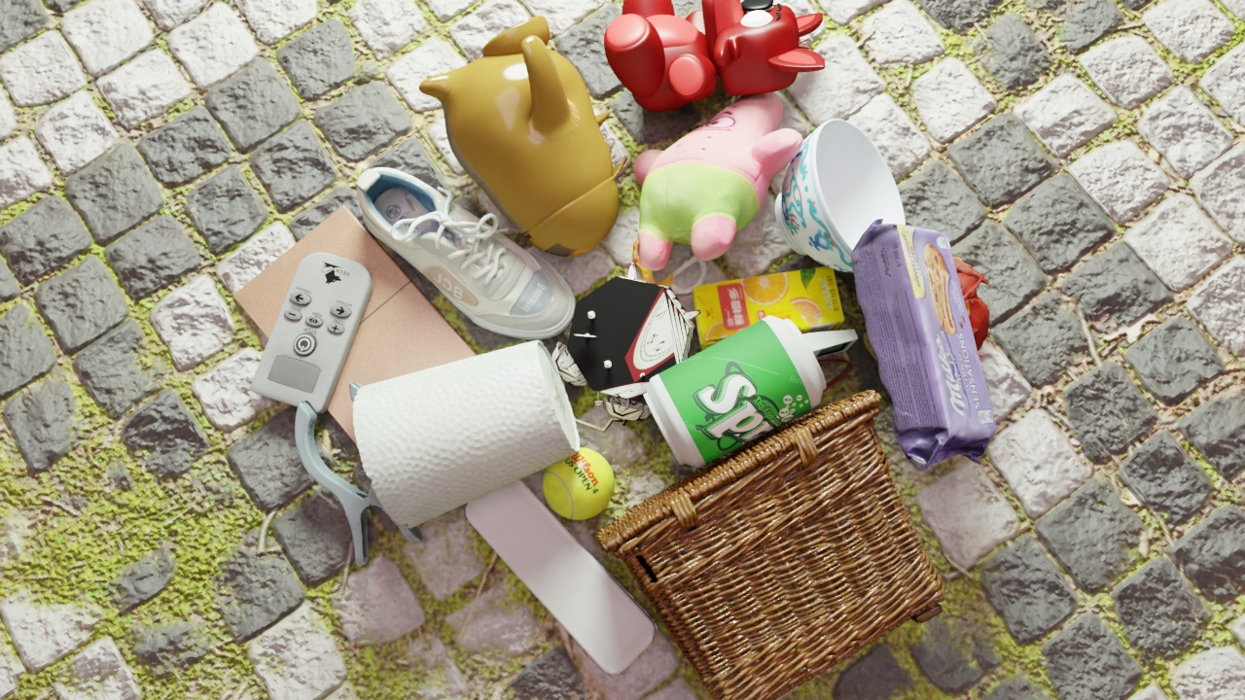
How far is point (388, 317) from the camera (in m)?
0.871
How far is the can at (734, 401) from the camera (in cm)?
76.5
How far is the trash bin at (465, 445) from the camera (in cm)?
78.2
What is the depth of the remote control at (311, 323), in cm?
85.9
